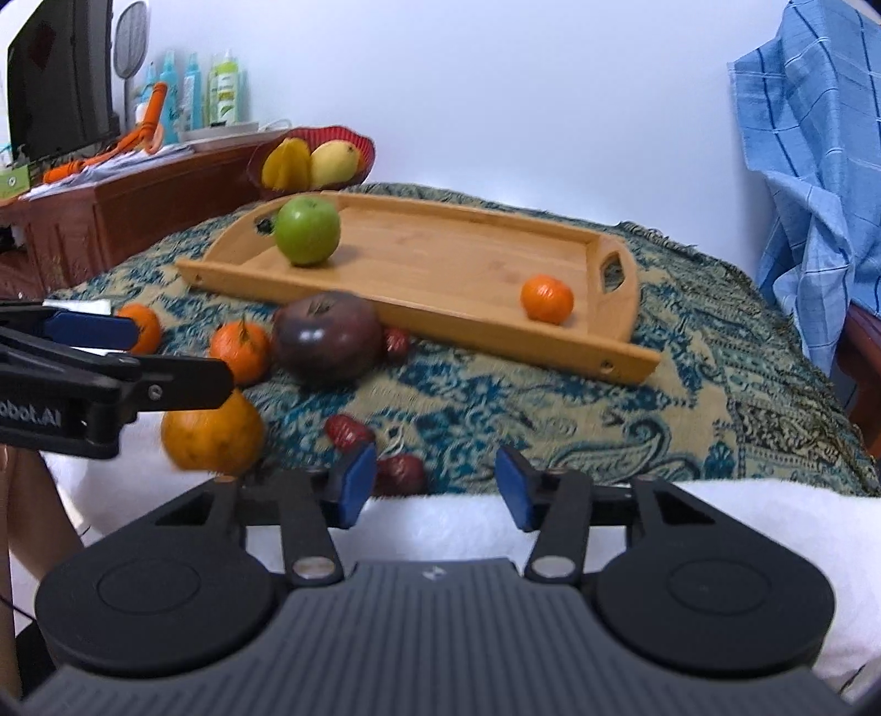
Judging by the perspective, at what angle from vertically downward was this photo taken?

approx. 52 deg

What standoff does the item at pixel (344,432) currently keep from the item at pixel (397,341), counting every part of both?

approx. 2.1 inches

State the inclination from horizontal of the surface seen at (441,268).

approx. 3 deg

